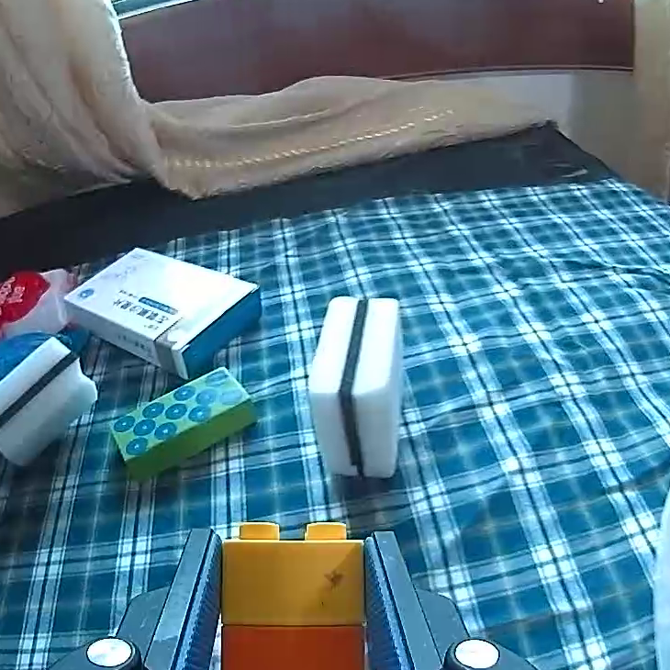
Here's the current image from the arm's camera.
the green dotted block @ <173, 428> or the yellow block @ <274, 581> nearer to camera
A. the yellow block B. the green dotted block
A
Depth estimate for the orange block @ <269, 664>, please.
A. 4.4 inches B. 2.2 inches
A
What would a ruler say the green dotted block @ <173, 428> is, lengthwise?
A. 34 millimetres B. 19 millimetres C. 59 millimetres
C
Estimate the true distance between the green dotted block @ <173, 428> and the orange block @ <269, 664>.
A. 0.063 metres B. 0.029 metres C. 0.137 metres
C
